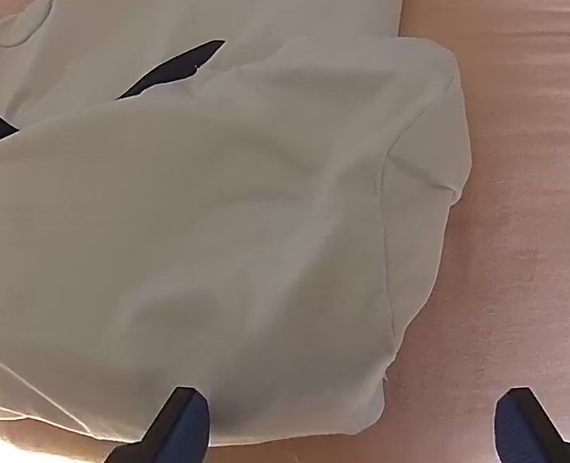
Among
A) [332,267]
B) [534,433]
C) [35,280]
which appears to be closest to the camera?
[534,433]

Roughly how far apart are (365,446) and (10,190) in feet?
0.49

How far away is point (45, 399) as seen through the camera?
13.7cm

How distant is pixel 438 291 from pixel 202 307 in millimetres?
78

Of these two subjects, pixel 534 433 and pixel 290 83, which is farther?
pixel 290 83

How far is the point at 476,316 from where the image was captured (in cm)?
15.4

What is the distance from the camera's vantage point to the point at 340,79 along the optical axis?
150 mm

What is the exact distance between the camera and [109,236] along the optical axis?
0.486ft

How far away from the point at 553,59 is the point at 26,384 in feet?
0.77

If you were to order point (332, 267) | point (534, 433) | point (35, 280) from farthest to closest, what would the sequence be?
point (35, 280) → point (332, 267) → point (534, 433)

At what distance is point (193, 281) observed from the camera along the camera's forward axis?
0.441 ft

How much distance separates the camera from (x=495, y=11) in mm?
212

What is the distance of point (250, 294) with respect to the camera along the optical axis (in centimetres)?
12.8

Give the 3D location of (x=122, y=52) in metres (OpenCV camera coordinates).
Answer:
(-0.089, -0.095, 0.253)

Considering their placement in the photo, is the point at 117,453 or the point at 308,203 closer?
the point at 117,453

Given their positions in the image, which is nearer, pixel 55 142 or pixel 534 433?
pixel 534 433

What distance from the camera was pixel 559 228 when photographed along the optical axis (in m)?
0.16

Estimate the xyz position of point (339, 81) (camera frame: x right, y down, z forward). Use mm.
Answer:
(16, -46, 150)

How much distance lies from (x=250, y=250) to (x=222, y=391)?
0.04 metres

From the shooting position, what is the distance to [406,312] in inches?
4.89

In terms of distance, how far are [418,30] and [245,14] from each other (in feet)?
0.27

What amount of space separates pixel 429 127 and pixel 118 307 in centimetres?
10.0

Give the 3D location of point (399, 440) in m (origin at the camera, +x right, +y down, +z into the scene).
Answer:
(0.034, 0.065, 0.146)
